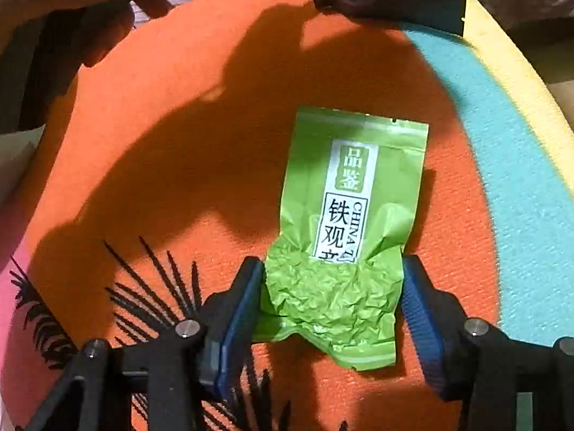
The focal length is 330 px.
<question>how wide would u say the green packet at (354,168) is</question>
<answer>4.7 centimeters</answer>
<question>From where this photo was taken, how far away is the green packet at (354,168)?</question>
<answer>12.1 centimeters</answer>
